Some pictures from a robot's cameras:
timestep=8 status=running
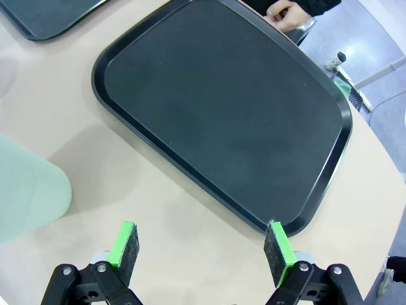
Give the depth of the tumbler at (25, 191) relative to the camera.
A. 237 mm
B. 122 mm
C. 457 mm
B. 122 mm
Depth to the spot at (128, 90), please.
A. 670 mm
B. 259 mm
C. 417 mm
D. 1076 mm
B. 259 mm
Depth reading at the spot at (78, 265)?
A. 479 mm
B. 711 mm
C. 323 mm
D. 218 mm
D. 218 mm
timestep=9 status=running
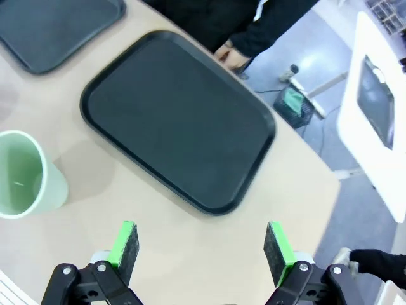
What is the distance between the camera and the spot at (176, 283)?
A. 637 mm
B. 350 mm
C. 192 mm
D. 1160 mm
B. 350 mm
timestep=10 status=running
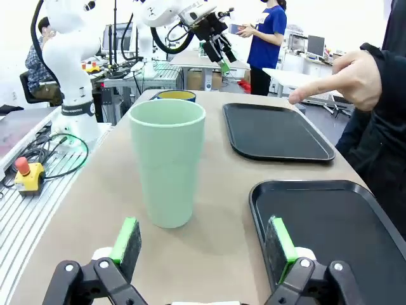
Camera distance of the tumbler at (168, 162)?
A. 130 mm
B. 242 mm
B. 242 mm
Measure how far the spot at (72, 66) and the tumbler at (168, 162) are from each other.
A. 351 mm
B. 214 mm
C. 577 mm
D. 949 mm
C. 577 mm
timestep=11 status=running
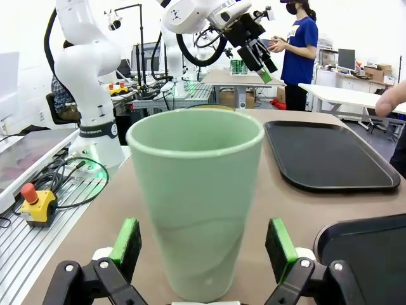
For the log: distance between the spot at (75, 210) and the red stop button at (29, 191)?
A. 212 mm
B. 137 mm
B. 137 mm
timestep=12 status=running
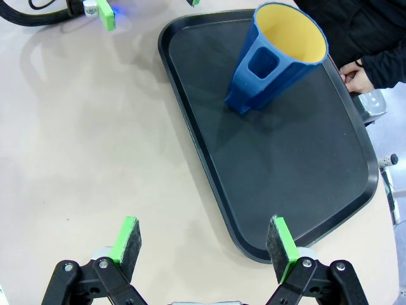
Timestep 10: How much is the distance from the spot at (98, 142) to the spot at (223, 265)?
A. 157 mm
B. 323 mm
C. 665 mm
C. 665 mm
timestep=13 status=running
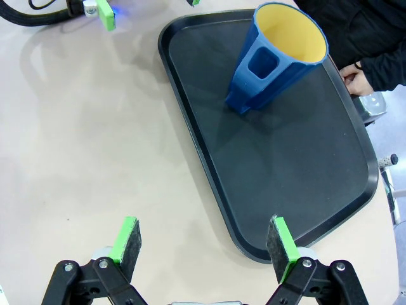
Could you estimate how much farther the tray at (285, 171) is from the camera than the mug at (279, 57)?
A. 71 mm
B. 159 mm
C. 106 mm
C. 106 mm
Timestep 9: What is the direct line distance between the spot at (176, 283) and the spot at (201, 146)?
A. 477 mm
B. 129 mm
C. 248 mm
C. 248 mm
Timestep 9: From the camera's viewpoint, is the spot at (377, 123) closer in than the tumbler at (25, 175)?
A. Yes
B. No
B. No
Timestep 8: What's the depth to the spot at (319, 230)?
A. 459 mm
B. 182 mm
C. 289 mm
C. 289 mm
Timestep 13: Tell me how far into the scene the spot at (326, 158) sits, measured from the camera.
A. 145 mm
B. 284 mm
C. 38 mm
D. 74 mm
B. 284 mm
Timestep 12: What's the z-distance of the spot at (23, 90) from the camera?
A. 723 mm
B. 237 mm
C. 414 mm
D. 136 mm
B. 237 mm
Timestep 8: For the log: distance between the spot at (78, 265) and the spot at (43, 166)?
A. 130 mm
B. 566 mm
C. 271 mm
A. 130 mm
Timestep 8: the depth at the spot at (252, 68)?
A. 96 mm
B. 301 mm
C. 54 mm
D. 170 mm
B. 301 mm
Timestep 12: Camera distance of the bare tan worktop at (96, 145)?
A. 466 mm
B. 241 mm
B. 241 mm
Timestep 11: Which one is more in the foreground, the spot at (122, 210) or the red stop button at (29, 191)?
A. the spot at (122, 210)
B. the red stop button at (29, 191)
A. the spot at (122, 210)
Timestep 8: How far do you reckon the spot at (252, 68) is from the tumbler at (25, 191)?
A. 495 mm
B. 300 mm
B. 300 mm
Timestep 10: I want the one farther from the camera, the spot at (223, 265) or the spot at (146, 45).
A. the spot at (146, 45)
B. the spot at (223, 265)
A. the spot at (146, 45)
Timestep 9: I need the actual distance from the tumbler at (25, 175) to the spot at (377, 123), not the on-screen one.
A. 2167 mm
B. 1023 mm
B. 1023 mm
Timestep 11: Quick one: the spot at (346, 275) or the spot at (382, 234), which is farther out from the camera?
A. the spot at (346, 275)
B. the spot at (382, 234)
B. the spot at (382, 234)
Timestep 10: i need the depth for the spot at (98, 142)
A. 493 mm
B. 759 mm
B. 759 mm
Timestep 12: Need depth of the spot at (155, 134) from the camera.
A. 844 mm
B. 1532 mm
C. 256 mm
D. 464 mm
C. 256 mm
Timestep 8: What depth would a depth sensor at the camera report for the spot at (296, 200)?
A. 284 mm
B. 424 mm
A. 284 mm
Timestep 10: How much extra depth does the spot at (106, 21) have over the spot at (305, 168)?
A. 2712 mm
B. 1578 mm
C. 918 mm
A. 2712 mm
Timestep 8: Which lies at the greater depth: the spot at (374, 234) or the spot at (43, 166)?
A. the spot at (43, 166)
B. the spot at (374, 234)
B. the spot at (374, 234)
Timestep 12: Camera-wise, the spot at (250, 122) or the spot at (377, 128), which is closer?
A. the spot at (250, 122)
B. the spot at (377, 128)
A. the spot at (250, 122)
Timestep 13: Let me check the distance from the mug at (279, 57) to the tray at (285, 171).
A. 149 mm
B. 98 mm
A. 149 mm
